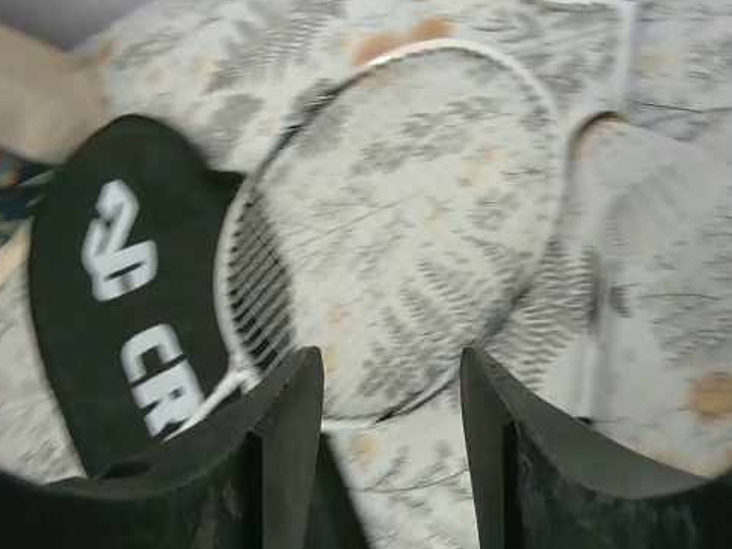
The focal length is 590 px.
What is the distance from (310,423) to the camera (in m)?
0.13

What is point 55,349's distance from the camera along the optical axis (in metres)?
0.50

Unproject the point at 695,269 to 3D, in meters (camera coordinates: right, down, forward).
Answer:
(0.149, -0.002, 0.260)

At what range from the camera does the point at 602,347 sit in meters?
0.27

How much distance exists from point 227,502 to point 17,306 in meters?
0.60

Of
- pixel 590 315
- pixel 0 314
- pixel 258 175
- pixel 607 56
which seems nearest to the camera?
pixel 590 315

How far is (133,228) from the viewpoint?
0.49 m

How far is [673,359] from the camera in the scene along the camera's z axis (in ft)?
0.84

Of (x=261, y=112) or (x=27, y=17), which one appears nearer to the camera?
(x=261, y=112)

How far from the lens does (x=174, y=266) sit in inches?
17.61

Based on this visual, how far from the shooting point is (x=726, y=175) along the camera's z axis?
262 millimetres

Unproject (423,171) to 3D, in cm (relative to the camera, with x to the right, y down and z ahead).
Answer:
(3.5, -6.2, 35.7)

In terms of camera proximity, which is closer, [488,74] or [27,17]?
[488,74]

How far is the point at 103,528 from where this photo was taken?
0.152 ft

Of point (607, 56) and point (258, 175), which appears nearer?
point (607, 56)

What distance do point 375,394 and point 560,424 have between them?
0.815 feet

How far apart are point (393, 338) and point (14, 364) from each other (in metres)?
0.41

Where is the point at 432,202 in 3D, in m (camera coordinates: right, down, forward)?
(0.039, -0.042, 0.348)

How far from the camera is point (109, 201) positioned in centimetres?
51.1

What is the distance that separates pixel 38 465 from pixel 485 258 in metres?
0.42

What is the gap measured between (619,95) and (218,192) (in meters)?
0.28

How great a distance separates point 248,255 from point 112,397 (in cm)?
16.0

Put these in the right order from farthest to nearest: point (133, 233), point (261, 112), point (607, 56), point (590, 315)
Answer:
point (133, 233), point (261, 112), point (607, 56), point (590, 315)
